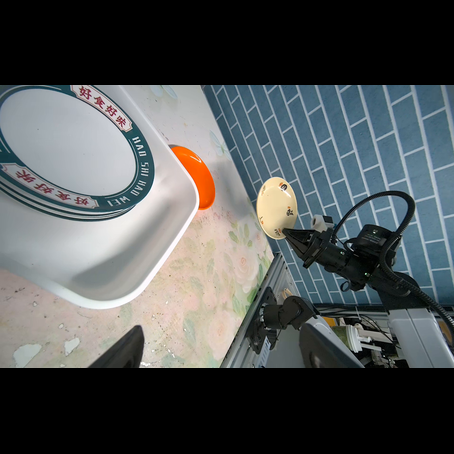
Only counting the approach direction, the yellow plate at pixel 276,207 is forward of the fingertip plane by 13.8 inches.
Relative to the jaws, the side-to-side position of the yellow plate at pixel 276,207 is 6.0 inches right.
